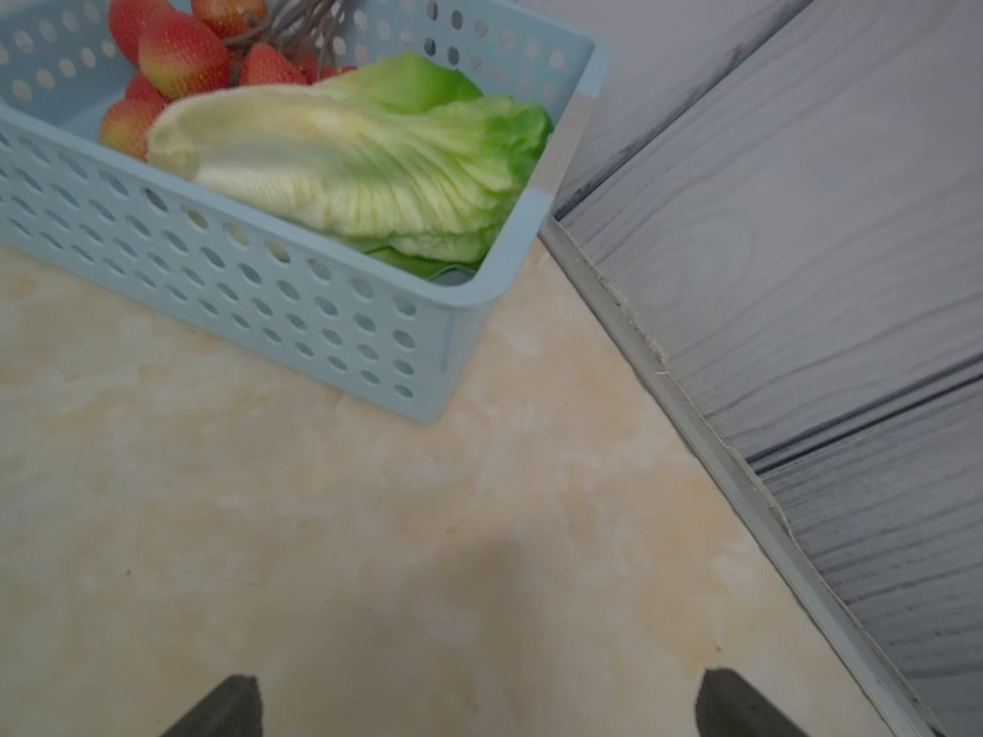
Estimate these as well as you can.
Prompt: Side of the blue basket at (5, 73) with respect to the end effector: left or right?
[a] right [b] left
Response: b

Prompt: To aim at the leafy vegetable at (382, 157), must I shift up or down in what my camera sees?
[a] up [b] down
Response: a

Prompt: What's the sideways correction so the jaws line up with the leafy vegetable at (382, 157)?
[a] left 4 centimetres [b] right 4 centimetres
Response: a

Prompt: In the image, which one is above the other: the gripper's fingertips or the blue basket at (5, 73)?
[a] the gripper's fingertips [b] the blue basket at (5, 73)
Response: b

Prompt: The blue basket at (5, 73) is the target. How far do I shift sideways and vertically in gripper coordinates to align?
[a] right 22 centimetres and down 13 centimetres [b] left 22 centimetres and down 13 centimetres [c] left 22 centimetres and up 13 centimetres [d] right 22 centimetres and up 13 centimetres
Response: c

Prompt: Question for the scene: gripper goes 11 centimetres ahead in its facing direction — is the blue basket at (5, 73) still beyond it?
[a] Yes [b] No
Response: a

